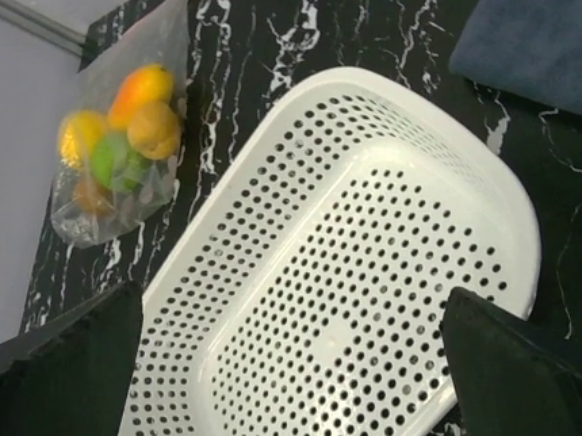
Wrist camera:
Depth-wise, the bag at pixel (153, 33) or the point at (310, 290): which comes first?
the point at (310, 290)
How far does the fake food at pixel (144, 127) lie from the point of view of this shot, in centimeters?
59.9 cm
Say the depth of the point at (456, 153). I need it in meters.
0.303 m
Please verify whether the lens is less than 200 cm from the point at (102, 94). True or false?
true
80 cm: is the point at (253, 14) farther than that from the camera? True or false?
false
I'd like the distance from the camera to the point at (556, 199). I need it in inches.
13.0 in
